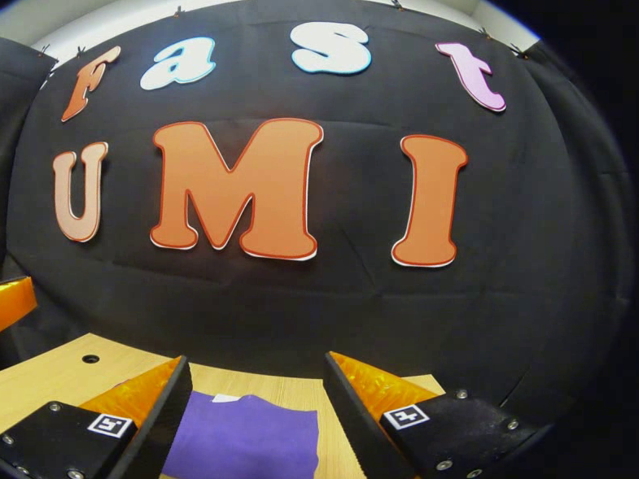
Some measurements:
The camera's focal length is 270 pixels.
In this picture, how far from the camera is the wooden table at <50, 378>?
That's 264 millimeters.

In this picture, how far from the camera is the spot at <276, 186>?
That's 458 millimeters.

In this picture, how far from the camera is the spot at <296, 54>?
That's 428 millimeters.

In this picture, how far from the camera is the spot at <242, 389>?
That's 514 millimeters.

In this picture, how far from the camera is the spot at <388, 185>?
That's 478 millimeters.

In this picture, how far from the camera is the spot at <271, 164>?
That's 448 millimeters.

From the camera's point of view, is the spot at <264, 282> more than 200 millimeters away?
Yes

